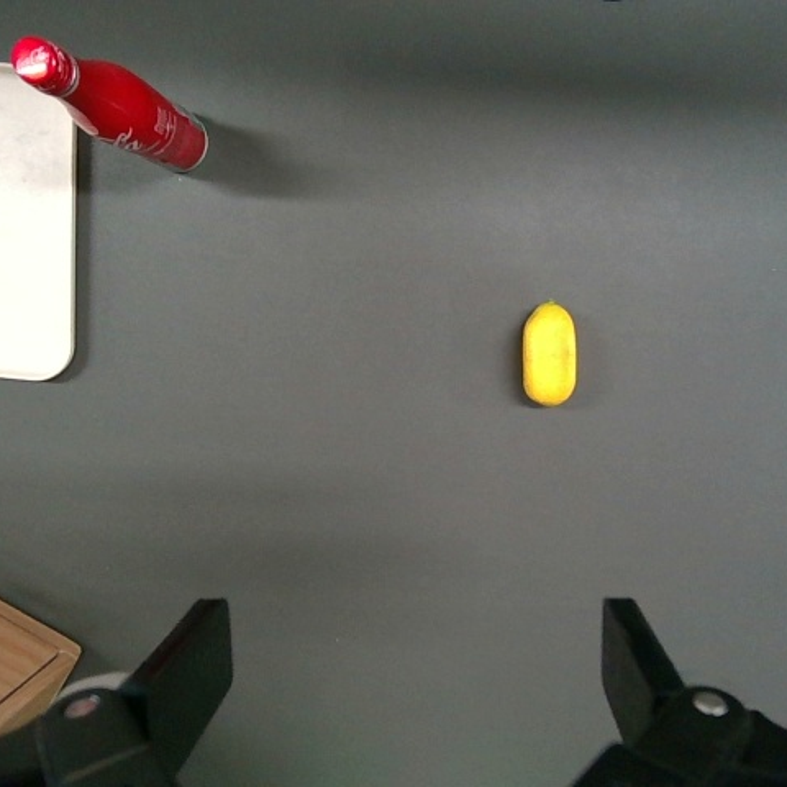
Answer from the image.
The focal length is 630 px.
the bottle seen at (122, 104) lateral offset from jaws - Left 8 inches.
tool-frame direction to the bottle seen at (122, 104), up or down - Up.
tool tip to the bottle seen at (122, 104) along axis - 11 inches.
